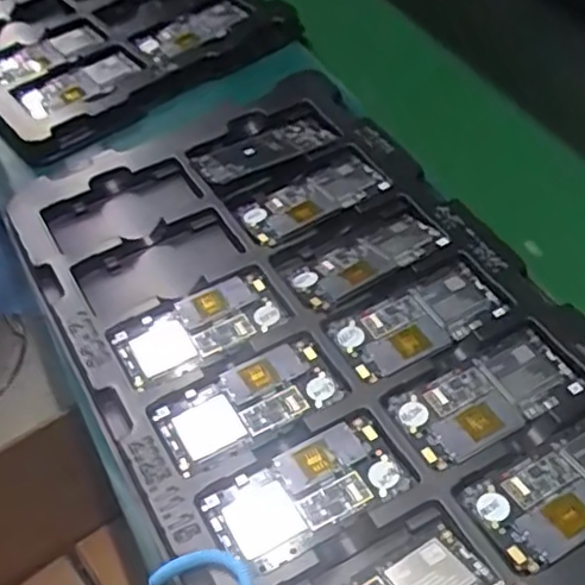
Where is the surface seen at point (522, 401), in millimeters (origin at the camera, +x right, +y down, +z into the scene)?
(157, 74, 478)

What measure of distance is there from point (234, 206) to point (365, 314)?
169mm

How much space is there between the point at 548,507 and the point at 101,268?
0.400m

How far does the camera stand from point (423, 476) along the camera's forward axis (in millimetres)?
446

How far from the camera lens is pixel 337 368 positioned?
0.515m

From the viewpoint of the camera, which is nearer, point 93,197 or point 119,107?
point 93,197

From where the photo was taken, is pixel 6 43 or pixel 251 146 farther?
pixel 6 43

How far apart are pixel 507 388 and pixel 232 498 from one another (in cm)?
20.1

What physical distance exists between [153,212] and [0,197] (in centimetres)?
15.3

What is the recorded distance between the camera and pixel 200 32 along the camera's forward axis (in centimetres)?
86.1

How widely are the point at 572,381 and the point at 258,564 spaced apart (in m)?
0.244

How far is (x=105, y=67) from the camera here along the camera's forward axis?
0.825 metres

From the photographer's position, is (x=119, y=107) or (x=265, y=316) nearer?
(x=265, y=316)

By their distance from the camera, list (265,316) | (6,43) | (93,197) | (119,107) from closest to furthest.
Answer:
(265,316) → (93,197) → (119,107) → (6,43)

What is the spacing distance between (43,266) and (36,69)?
0.305 m

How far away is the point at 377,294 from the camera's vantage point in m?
0.553

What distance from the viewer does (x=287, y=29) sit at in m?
0.812

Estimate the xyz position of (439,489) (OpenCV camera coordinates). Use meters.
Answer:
(0.092, 0.123, 0.434)

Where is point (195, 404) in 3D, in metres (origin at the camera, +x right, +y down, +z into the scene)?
(-0.068, 0.081, 0.509)

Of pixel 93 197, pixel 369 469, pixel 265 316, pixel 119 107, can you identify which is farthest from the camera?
pixel 119 107

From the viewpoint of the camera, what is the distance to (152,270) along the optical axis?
626 millimetres

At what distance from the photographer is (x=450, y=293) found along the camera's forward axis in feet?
1.806

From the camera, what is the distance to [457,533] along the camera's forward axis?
1.368 feet
